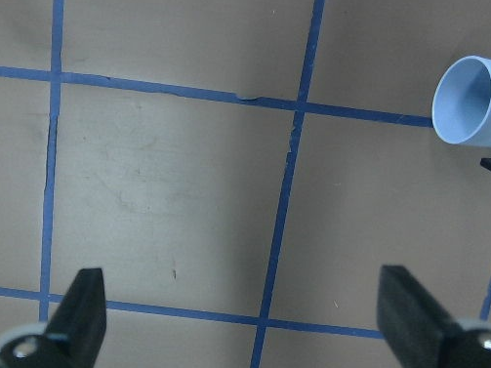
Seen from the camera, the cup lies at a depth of 42.4 cm.
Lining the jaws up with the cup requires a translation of 22.8 cm to the right and 4.0 cm up.
